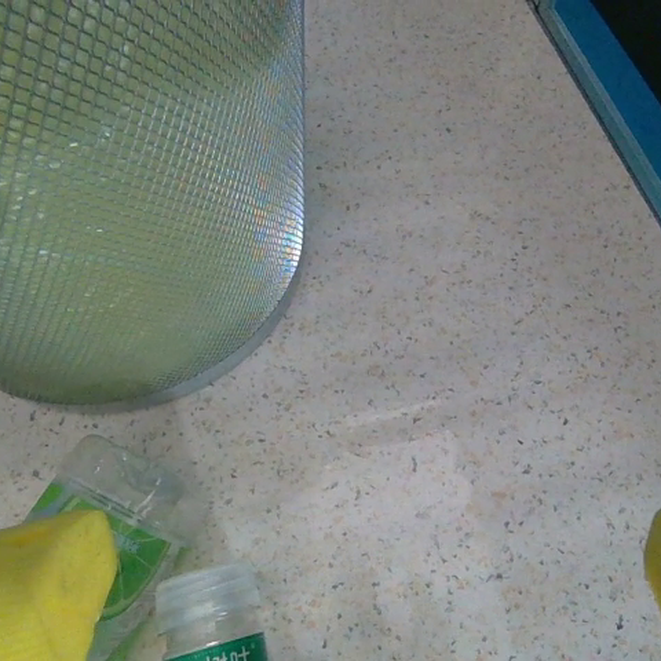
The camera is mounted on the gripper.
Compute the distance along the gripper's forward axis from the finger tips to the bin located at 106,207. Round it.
9 centimeters
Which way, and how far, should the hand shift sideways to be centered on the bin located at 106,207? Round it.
8 centimeters to the left
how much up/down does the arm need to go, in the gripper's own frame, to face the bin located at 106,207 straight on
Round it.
4 centimeters up
